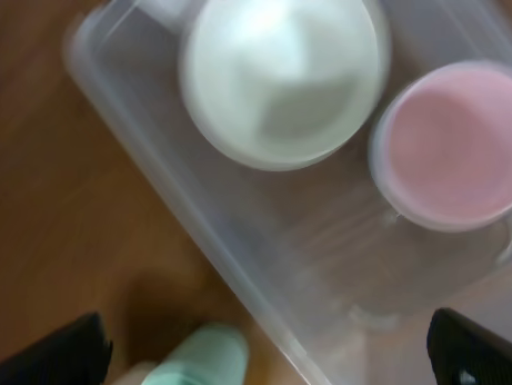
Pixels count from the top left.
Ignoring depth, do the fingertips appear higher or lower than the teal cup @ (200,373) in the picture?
higher
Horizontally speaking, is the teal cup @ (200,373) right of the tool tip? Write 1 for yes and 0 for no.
0
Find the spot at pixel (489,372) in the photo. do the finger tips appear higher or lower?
higher
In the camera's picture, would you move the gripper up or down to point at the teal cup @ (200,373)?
down
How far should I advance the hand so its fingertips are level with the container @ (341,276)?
18.0 cm
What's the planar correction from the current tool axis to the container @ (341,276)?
right by 6.0 cm / down by 12.3 cm
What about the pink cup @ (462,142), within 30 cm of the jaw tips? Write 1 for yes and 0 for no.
1
